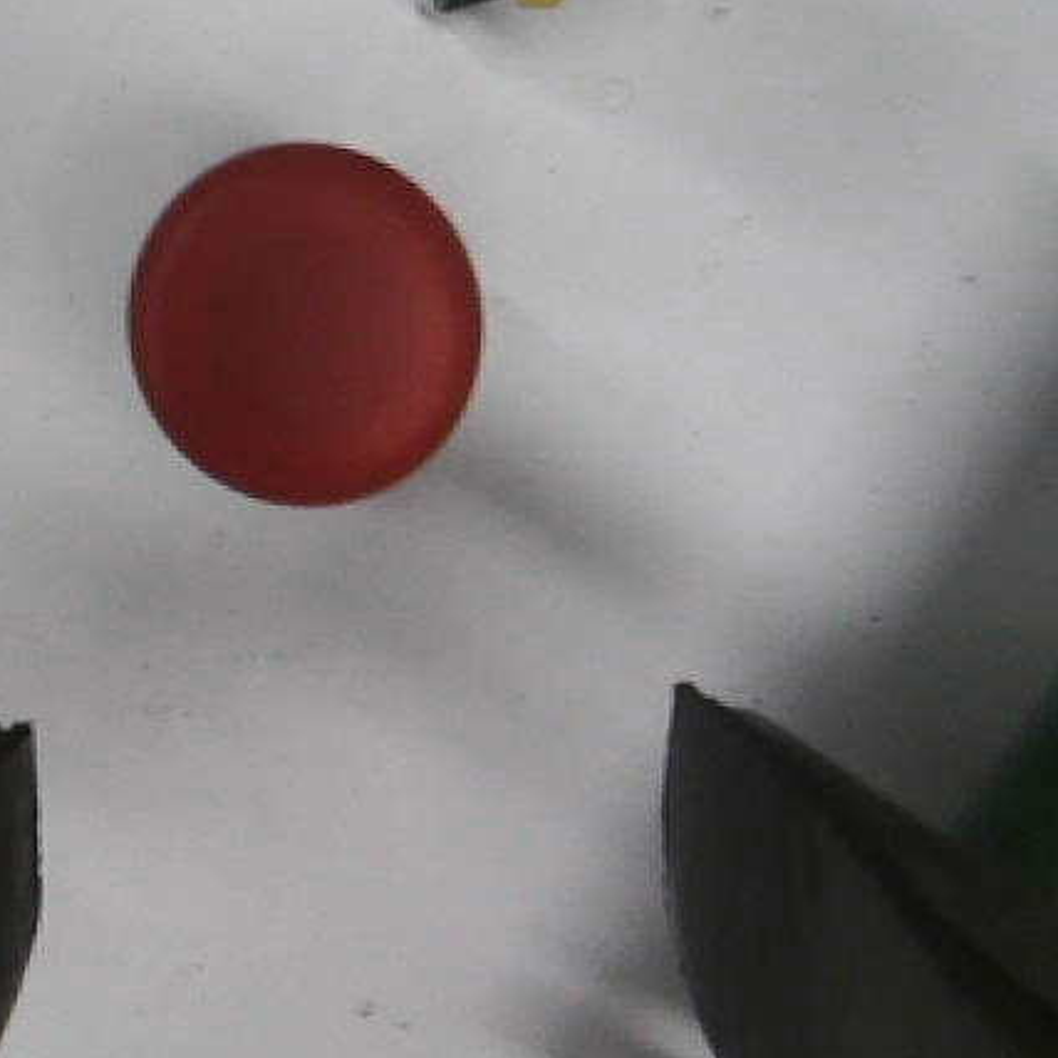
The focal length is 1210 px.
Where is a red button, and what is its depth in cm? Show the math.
Location: (306, 291)
Endpoints: (307, 144), (307, 504)
Apparent size = 504 − 144 = 360 px
Real size ≈ 3.8 cm
Depth = focal length × real size ÷ apparent size = 1210 × 3.8 ÷ 360 = 12.8 cm
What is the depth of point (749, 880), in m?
0.104
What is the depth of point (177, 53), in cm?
19.4
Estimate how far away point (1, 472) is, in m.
0.207
